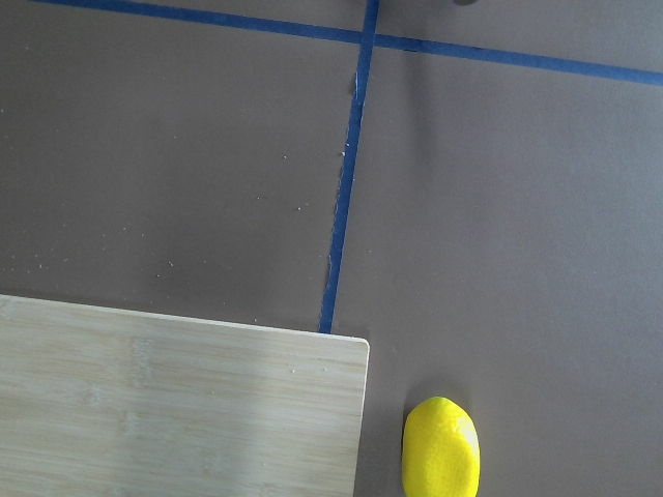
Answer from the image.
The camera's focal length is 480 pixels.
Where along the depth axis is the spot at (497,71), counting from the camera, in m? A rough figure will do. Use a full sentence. The depth of the spot at (497,71) is 0.39 meters.
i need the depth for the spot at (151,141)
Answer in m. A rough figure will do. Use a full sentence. The estimated depth of the spot at (151,141) from the camera is 0.39 meters.
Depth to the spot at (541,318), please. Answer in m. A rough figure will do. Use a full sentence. By my estimate, the spot at (541,318) is 0.38 meters from the camera.
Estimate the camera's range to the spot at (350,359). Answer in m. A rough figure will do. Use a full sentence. From the viewpoint of this photo, the spot at (350,359) is 0.37 meters away.
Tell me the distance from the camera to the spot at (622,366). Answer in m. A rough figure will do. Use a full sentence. The range from the camera to the spot at (622,366) is 0.38 meters.
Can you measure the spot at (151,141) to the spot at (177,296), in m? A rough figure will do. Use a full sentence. The vector from the spot at (151,141) to the spot at (177,296) has a length of 0.13 meters.
